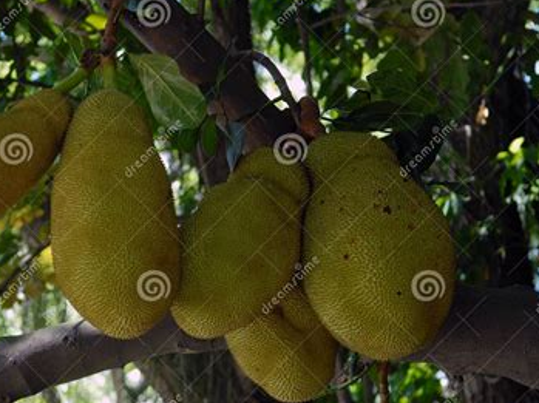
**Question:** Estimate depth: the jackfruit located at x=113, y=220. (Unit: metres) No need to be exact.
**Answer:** 2.44 metres

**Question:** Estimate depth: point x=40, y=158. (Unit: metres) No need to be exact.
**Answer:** 2.58 metres

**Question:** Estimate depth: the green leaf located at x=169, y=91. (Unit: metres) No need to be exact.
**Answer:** 2.66 metres

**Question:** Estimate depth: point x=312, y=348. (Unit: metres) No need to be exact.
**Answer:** 2.65 metres

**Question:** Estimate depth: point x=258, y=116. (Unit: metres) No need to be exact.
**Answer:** 2.79 metres

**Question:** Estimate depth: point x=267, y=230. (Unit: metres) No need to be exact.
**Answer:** 2.54 metres

